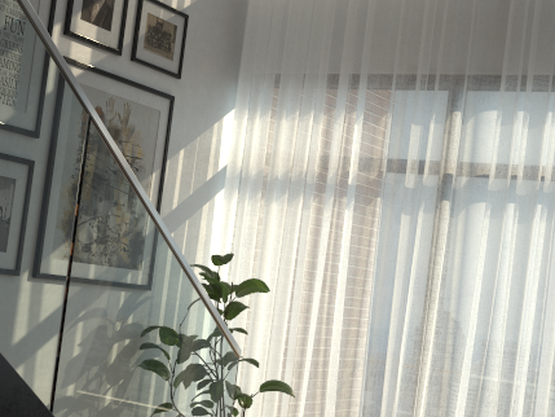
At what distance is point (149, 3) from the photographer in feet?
18.3

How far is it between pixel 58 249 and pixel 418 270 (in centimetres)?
256

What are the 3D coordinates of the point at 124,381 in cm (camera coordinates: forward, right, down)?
(372, -50, 56)

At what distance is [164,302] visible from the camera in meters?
3.88

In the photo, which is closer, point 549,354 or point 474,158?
point 549,354

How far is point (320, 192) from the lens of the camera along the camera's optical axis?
599 cm

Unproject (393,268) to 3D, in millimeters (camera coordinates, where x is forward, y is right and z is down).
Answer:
(5733, 577, 300)

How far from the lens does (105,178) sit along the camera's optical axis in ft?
11.7

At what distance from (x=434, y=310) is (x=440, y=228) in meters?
0.40

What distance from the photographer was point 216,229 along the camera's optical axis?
6260mm

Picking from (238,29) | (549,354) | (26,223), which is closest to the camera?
(26,223)

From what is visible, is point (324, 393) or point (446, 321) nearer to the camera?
point (446, 321)

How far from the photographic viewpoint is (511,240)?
534 cm

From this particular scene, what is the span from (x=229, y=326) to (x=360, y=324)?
0.71m

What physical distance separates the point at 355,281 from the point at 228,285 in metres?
0.64

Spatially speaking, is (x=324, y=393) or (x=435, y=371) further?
(x=324, y=393)

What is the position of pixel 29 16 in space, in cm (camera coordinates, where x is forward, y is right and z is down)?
(321, -70, -54)

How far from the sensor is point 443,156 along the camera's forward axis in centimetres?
561

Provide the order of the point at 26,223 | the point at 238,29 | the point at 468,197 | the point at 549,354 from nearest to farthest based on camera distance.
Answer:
the point at 26,223 < the point at 549,354 < the point at 468,197 < the point at 238,29

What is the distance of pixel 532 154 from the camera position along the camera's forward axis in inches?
211

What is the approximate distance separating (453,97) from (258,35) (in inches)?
44.4

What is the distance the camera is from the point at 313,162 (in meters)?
5.88

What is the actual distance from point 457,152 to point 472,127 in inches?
6.5
